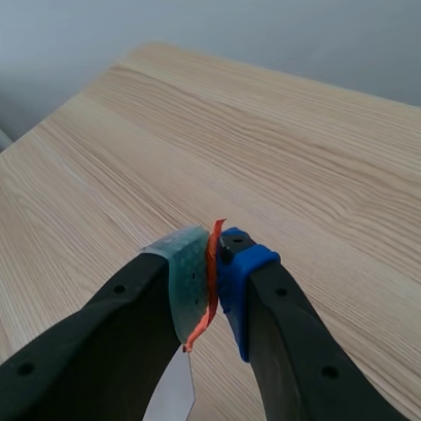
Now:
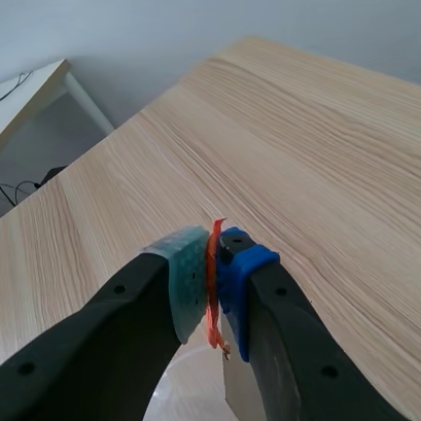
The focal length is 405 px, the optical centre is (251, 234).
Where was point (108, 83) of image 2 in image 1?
[7, 100]
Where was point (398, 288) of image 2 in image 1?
[303, 270]
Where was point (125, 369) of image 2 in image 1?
on the gripper
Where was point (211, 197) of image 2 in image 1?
[116, 202]
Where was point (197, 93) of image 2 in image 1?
[98, 100]
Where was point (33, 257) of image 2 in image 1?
out of view
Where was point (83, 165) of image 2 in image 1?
out of view
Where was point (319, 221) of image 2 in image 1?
[225, 215]
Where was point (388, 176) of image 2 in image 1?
[288, 165]
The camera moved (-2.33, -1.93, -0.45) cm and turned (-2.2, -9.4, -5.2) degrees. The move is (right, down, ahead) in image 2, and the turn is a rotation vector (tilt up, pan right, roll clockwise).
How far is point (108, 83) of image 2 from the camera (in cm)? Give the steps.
Match in image 1: (7, 100)
Lens distortion: small
Without the rotation = (7, 100) rotated by (2.2, 9.4, 5.2) degrees = (100, 76)
Disparity in x = 100 − 108 = -8 px, too small to triangulate
Depth by eye ≈ 106.3 cm
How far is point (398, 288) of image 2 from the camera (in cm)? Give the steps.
Match in image 1: (303, 270)
Lens distortion: small
Without the rotation = (303, 270) rotated by (2.2, 9.4, 5.2) degrees = (369, 263)
Disparity in x = 369 − 398 = -29 px
Pixels from centre = 369 − 251 = 118 px
Depth = (focal length × move right − pixels from centre × move ahead) / disparity = (405 × (-2.33) − 118 × (-0.45)) / (-29) = (-943.65 − (-53.1)) / (-29) = -890.55 / (-29) = 30.7 cm
